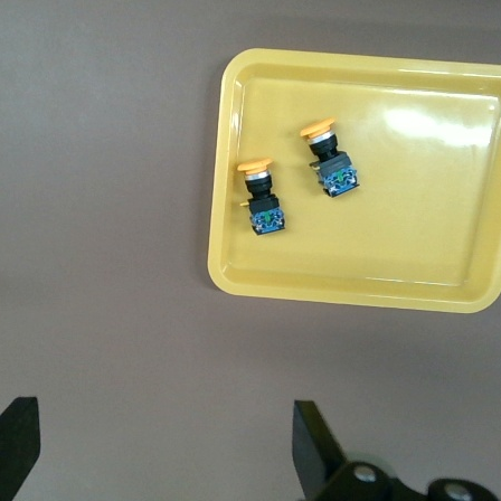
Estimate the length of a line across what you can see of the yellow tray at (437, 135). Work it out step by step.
Real span ≈ 26.6 cm
Edge pixels: (367, 305), (386, 58)
Apparent span = √((386 − 367)² + (305 − 58)²) = 248 px
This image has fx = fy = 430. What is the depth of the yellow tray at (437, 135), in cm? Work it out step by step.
Distance = focal length × real span / apparent span = 430 × 26.6 / 248 = 46.1 cm
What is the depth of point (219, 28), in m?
0.462
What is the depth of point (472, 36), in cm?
45.3
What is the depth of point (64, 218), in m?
0.514
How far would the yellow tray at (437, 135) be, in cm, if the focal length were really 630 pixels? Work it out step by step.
Distance = focal length × real span / apparent span = 630 × 26.6 / 248 = 67.6 cm
